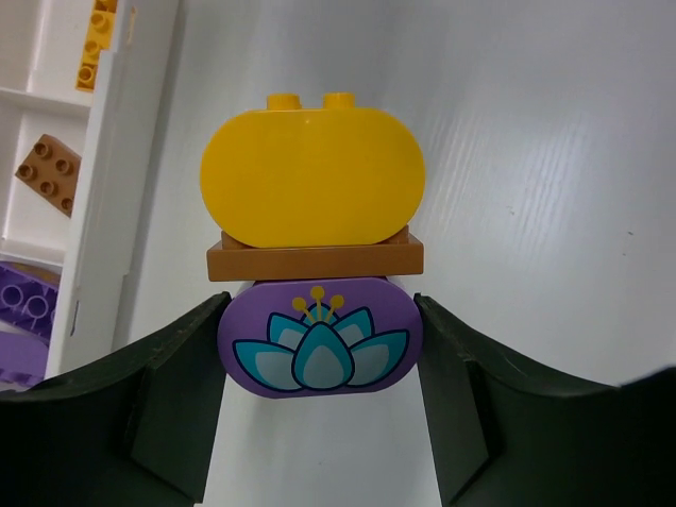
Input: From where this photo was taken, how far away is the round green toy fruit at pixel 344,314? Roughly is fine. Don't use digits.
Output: No round green toy fruit visible
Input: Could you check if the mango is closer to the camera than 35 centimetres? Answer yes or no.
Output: Not in view
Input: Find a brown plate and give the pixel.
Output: 315,257
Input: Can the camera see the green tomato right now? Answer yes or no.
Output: No
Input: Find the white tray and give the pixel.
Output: 111,209
